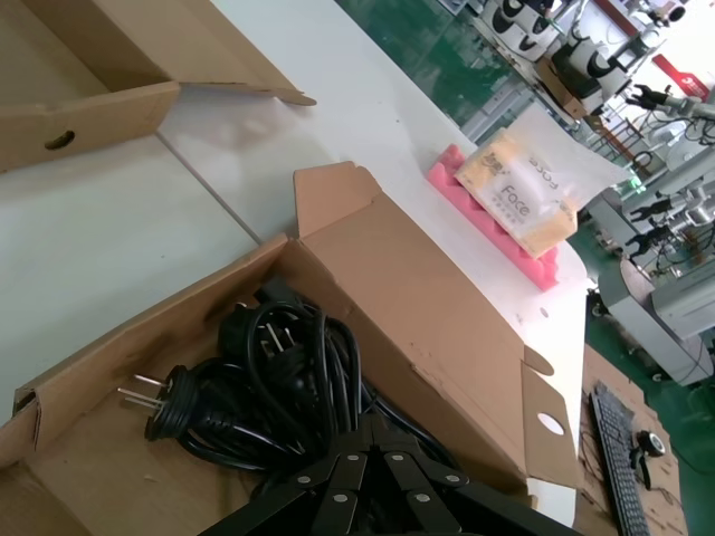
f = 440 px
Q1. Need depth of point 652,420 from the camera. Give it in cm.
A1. Roughly 143.9 centimeters.

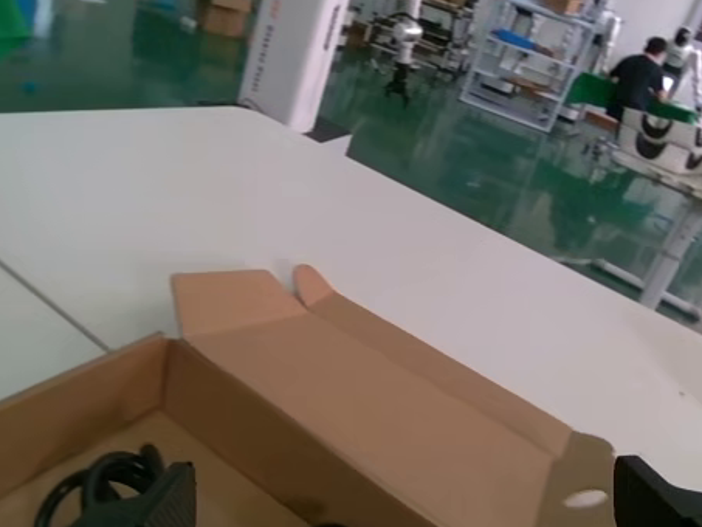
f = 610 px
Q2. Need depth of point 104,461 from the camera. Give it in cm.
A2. Roughly 30.1 centimeters.

